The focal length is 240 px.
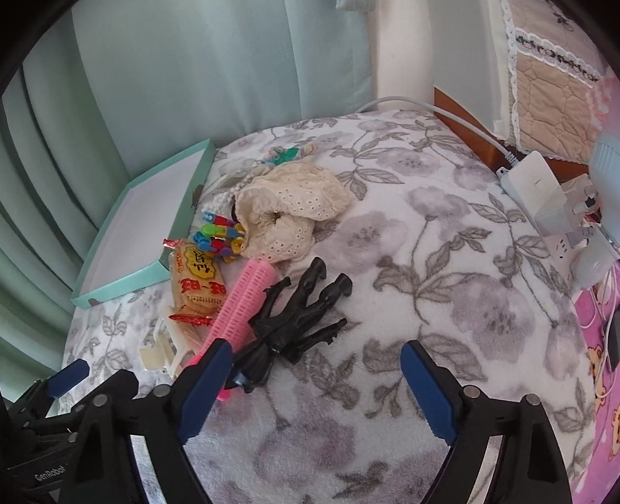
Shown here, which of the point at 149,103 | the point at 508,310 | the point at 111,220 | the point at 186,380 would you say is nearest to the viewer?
the point at 186,380

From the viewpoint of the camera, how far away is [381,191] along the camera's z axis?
0.760ft

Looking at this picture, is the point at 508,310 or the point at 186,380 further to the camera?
the point at 508,310

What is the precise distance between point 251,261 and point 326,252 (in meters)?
0.06

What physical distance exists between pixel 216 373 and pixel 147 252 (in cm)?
26.3

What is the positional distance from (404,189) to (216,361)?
223mm

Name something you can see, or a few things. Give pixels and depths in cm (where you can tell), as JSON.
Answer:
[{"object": "black toy horse", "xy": [298, 316], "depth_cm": 15.0}, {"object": "white power adapter", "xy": [536, 190]}]

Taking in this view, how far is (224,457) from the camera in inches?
4.39

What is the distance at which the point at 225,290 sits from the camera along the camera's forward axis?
19.3cm

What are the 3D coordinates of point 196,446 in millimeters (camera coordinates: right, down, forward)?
(-85, 139, 118)

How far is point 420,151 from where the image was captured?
267 millimetres

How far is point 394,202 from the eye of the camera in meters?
0.22

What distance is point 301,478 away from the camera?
0.10 m

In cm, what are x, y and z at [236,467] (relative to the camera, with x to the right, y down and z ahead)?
(-5.0, 14.1, 10.6)

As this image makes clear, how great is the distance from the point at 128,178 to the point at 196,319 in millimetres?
473

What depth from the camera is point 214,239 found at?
0.651 ft

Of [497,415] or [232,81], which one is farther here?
[232,81]

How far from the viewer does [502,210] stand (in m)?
0.18
